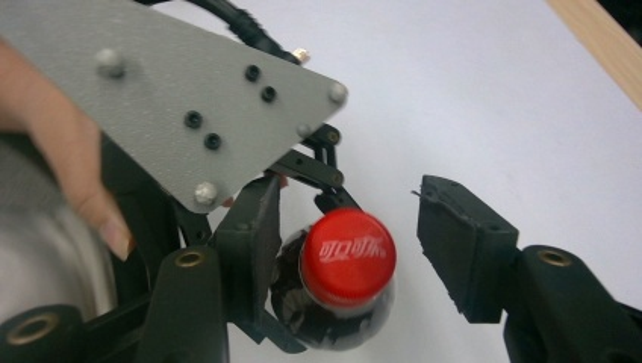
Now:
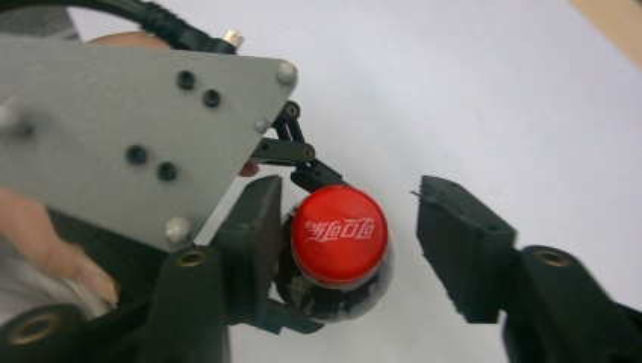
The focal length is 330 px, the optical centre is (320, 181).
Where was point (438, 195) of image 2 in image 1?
on the gripper
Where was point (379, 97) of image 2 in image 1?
[412, 138]
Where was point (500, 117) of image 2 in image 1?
[531, 182]
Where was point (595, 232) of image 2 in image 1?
hidden
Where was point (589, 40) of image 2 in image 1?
[637, 127]
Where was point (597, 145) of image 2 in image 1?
[633, 233]
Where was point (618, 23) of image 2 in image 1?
out of view
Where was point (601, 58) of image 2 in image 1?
out of view
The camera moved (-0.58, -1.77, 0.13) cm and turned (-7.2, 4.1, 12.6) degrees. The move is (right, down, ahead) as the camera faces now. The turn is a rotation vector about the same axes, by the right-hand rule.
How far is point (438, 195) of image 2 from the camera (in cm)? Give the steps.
Match in image 1: it moves with the camera, so can't triangulate
Depth by eye: about 11.3 cm
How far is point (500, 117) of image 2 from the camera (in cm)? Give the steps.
Match in image 1: (531, 182)
Lens distortion: small
Without the rotation = (531, 182) rotated by (7.2, -4.1, -12.6) degrees = (493, 99)
Disparity in y = 99 - 117 = -18 px
Pixels from centre = 99 - 181 = -82 px
Depth = (focal length * move down - pixels from centre * move ahead) / disparity = (330 * (-1.77) - (-82) * 0.13) / (-18) = (-584.1 - (-10.66)) / (-18) = -573.44 / (-18) = 31.9 cm
